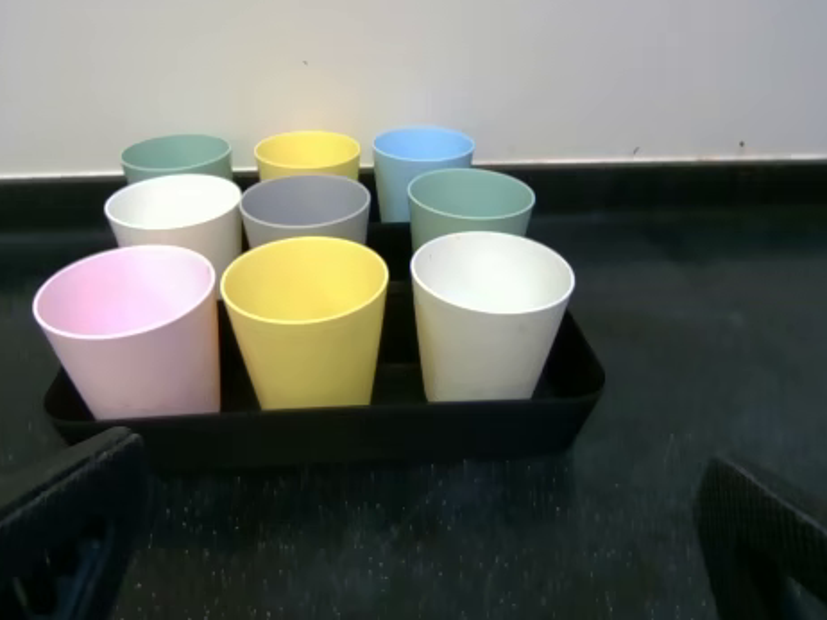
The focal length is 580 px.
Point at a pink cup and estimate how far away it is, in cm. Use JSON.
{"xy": [124, 307], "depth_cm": 28.1}
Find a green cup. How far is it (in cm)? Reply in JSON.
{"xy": [466, 199], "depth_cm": 36.5}
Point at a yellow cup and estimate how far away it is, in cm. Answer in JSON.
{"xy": [303, 285], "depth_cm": 29.6}
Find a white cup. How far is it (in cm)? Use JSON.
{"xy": [494, 280], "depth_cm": 29.9}
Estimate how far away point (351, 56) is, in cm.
43.3
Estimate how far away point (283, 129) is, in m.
0.458
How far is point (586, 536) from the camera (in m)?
0.251
